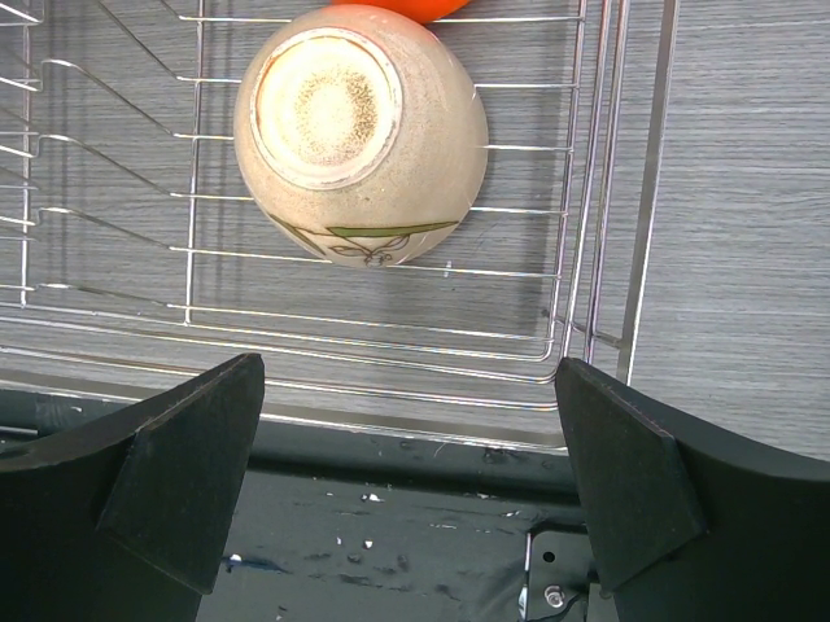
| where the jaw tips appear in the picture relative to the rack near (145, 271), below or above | Below |
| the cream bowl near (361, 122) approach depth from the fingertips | 9.0 cm |
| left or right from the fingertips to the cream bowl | Left |
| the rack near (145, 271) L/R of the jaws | Left |
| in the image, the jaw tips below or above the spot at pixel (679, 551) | Above |
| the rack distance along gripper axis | 13.3 cm |
